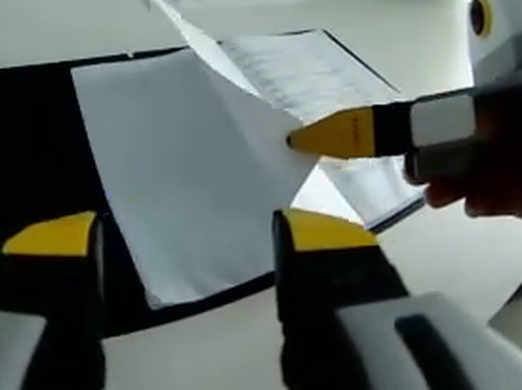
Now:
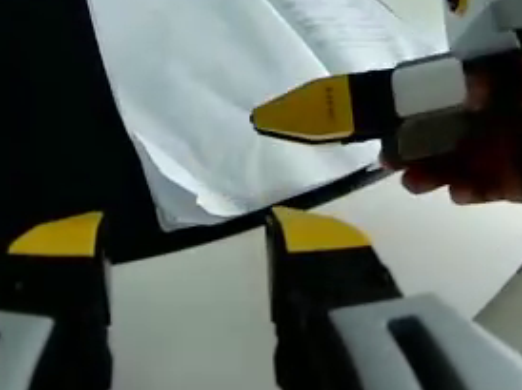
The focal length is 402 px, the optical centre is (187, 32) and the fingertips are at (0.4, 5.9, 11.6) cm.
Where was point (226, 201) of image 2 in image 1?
[210, 280]
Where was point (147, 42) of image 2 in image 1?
[133, 137]
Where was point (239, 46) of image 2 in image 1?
[222, 132]
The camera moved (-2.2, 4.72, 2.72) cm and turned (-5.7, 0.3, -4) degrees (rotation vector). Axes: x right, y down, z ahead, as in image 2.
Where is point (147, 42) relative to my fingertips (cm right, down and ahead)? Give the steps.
Same point in image 1: (133, 137)
Lens distortion: small
With the camera's turn undone = (133, 137) rotated by (5.7, -0.3, 4) degrees = (126, 91)
Disparity in y = 91 - 42 = 49 px
Pixels from centre = 91 - 32 = 59 px
Depth = (focal length * move down - pixels from centre * move ahead) / disparity = (402 * 4.72 - 59 * 2.72) / 49 = (1897.44 - 160.48) / 49 = 1736.96 / 49 = 35.4 cm
Right of the camera = (x - centre x) * depth / focal length = (147 - 187) * 35.4 / 402 = -3.5 cm
Down from the camera = (y - centre y) * depth / focal length = (42 - 32) * 35.4 / 402 = 0.9 cm
From the fingertips = (right, down, depth) - fingertips = (-3.5, 0.9, 35.4) - (0.4, 5.9, 11.6) = (-3.9, -5.0, 23.8) cm
If I closed now, would that point be between the fingertips? no
